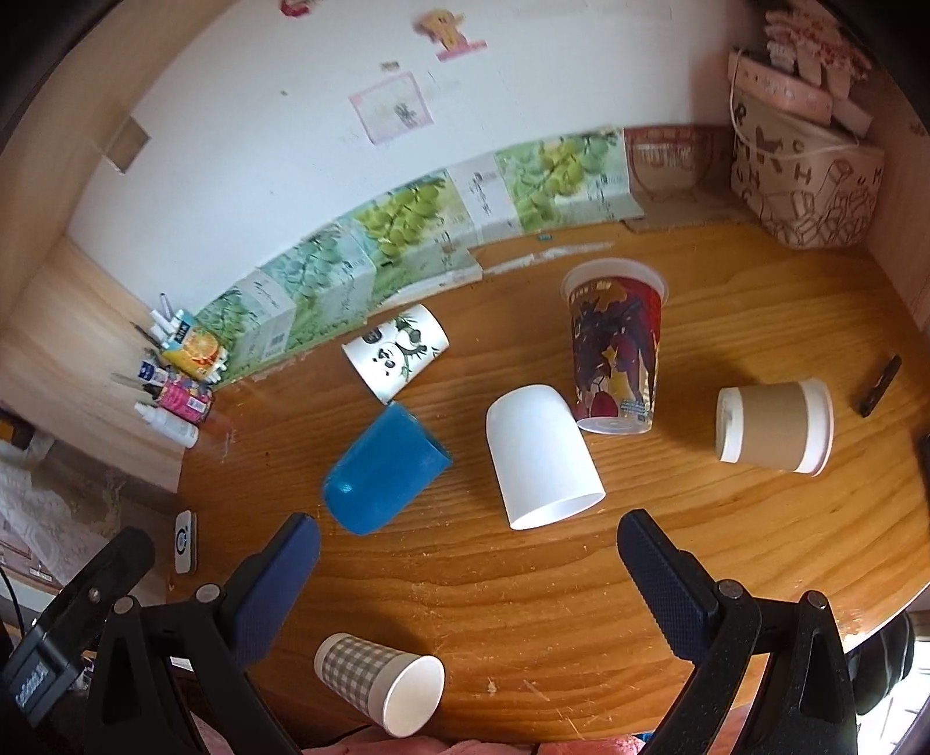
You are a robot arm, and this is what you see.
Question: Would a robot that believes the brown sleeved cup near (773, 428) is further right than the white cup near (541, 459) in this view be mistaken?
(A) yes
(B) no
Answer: (B)

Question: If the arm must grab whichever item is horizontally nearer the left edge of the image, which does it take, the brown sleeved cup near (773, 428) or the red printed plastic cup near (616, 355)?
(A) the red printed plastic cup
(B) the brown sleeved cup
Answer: (A)

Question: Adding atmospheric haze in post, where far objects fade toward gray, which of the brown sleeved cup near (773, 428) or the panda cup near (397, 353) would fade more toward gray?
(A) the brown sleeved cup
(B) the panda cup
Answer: (B)

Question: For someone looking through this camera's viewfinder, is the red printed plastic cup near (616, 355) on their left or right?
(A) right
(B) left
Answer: (A)

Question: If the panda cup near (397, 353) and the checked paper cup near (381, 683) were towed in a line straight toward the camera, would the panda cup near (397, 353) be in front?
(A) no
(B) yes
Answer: (A)

